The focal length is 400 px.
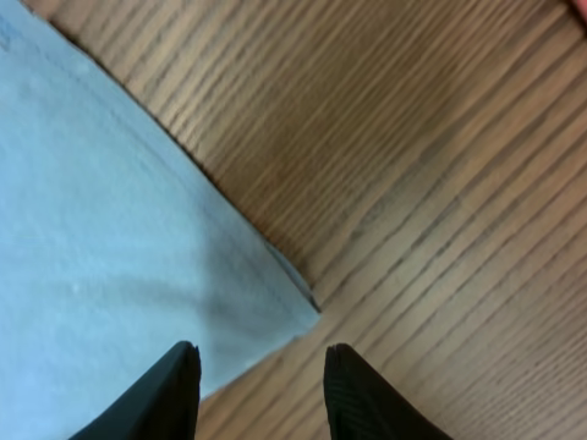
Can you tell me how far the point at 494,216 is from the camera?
0.169m

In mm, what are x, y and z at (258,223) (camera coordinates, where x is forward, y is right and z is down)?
(164, -15, 1)

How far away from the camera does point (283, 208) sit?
0.162 m

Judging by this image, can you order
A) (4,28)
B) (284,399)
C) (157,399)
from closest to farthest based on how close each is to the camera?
1. (157,399)
2. (4,28)
3. (284,399)

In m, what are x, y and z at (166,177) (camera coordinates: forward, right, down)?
(0.154, -0.050, -0.017)

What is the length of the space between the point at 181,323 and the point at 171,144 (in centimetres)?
7.9

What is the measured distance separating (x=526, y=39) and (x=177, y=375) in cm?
16.1

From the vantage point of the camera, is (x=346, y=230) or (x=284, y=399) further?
(x=284, y=399)

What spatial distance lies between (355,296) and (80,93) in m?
0.139

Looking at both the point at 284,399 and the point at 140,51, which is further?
the point at 284,399

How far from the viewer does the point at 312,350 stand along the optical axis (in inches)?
7.21

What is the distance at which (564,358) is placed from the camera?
0.192 metres

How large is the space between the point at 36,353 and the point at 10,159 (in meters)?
0.091

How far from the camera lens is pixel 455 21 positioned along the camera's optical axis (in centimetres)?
14.5

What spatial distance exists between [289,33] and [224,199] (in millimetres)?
67

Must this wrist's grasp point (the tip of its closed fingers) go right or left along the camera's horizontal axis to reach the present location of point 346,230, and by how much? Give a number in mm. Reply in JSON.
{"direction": "right", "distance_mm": 30}

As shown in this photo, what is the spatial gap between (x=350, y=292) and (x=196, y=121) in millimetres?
97

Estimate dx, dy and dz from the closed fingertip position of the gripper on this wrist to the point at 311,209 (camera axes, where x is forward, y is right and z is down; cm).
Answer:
(6.8, 1.5, -3.9)

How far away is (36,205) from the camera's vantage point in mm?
154

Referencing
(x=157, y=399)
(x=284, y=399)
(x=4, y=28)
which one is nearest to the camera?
(x=157, y=399)

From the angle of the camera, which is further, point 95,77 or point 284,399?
point 284,399

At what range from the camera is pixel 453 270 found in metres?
0.175

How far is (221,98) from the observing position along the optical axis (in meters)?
0.148

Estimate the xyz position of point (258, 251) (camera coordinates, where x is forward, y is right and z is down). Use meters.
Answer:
(0.166, -0.015, 0.013)

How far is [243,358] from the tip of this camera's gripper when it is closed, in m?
0.094

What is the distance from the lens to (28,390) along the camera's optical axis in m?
0.180

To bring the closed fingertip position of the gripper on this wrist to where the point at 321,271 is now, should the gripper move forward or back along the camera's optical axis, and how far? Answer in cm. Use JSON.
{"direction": "forward", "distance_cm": 7.7}
